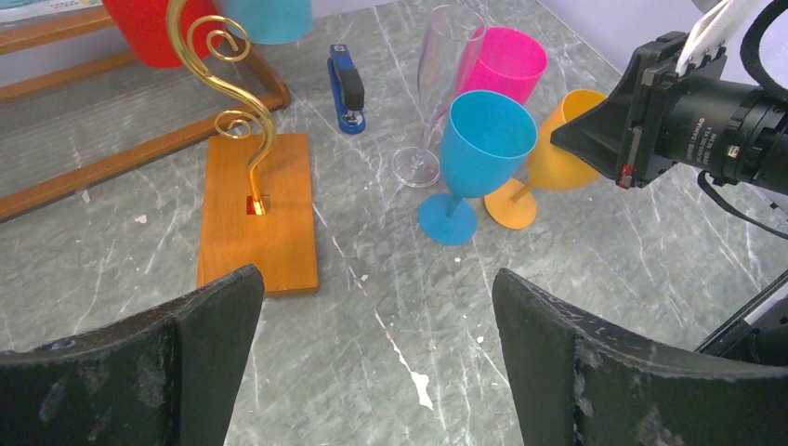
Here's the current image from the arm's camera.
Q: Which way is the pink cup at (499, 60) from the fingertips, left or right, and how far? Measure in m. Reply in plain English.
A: From here, 0.127 m to the right.
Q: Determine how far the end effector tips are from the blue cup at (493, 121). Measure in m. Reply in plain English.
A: 0.301 m, roughly.
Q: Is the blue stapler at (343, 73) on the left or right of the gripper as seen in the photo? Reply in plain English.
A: Pretty sure it's left.
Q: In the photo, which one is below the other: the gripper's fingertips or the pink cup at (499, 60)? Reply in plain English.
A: The gripper's fingertips appear below the pink cup at (499, 60) in the photo.
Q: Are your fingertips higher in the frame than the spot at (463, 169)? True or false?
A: False.
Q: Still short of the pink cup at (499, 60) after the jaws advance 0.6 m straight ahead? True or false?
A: False.
